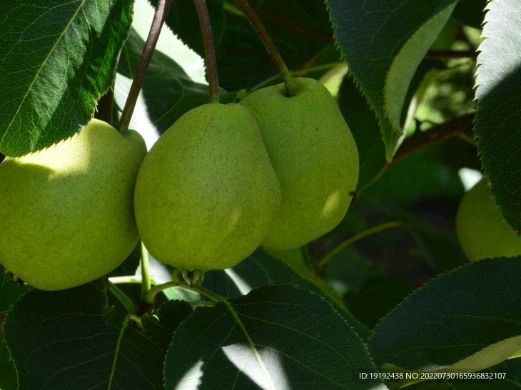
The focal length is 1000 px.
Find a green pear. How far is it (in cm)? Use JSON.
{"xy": [305, 160], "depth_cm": 39.3}
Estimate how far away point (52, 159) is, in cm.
38.2
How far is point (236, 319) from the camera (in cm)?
42.7
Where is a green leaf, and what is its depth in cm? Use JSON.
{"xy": [268, 345], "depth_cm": 41.6}
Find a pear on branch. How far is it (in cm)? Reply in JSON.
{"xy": [206, 190], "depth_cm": 36.8}
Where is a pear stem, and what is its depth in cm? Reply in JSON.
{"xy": [150, 46], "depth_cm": 39.9}
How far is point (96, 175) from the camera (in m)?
0.38
